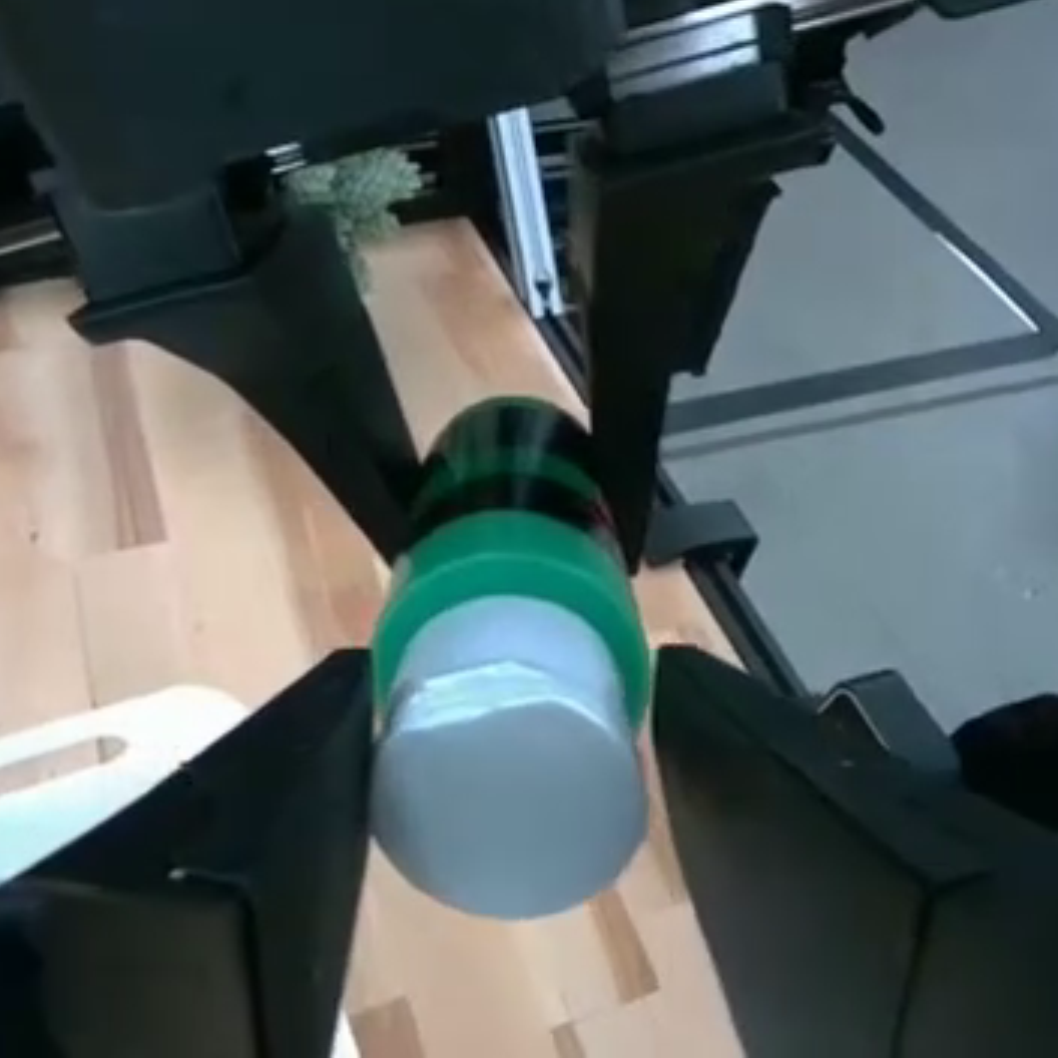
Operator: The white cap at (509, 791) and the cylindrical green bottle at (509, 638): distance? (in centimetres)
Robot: Approx. 1.6 cm.
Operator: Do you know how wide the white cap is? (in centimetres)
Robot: Approx. 2.5 cm.
